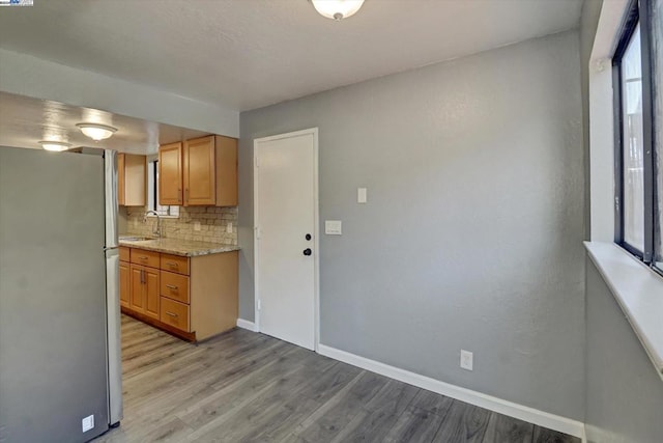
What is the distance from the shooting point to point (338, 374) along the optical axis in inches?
102

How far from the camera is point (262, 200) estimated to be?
132 inches

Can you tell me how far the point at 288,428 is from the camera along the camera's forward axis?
1957 mm

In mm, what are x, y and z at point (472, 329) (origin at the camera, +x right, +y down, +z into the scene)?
(965, 735, 2168)

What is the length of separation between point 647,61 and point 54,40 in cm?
294

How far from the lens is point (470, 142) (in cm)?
214

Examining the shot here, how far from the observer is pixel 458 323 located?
222 centimetres

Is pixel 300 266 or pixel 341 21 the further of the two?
pixel 300 266

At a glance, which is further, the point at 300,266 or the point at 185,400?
the point at 300,266

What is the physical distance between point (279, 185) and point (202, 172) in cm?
93

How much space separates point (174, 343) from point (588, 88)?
376cm

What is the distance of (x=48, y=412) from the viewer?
64.9 inches

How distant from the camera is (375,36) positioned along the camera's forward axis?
6.34 ft

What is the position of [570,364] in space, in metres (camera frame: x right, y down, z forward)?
(1.40, 0.84, 1.87)

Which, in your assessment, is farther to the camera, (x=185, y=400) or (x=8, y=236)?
(x=185, y=400)

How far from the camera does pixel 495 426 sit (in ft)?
6.41

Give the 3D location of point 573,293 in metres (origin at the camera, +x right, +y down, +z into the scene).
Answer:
(1.41, 0.42, 1.86)

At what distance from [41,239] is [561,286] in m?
2.88

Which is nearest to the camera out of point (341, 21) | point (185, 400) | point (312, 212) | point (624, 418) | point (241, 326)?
point (624, 418)

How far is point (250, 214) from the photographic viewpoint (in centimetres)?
347

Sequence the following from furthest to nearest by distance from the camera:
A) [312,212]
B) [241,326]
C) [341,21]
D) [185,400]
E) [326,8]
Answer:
1. [241,326]
2. [312,212]
3. [185,400]
4. [341,21]
5. [326,8]

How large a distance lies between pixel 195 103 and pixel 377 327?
2.70 metres

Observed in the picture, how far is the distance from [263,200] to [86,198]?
1.68 m
